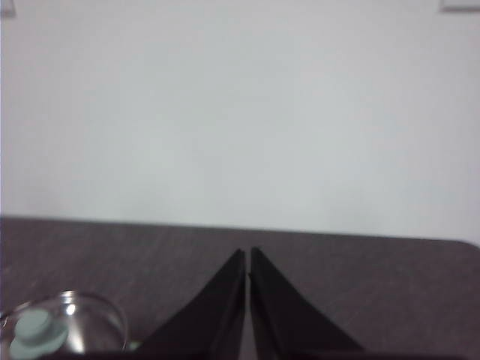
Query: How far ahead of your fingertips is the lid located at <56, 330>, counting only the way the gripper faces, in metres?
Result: 0.145
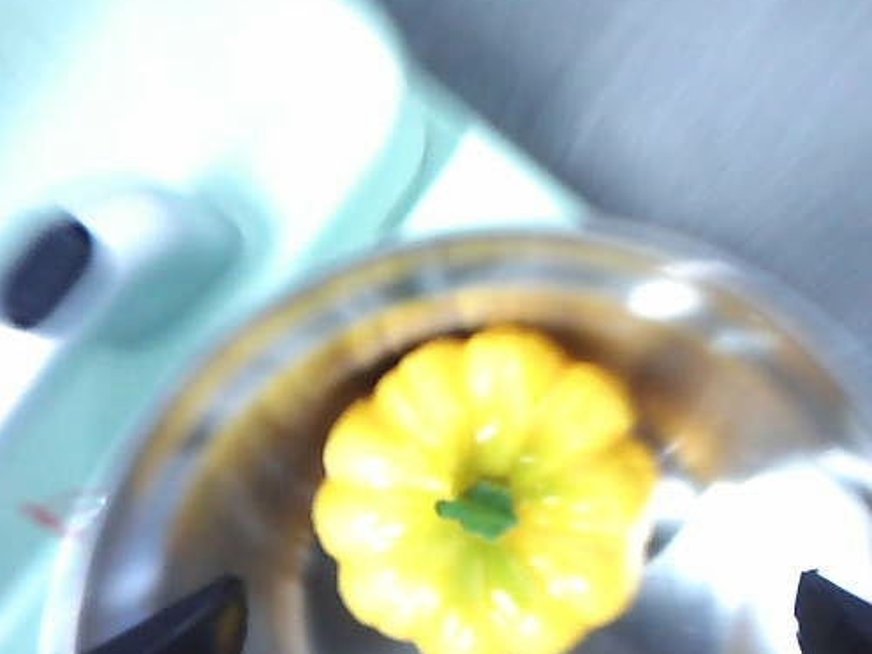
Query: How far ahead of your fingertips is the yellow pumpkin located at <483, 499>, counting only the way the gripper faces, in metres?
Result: 0.045
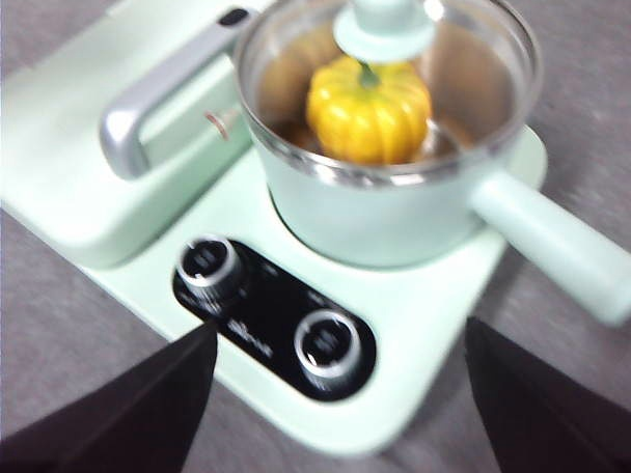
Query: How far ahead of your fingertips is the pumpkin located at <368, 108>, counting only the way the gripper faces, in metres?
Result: 0.185
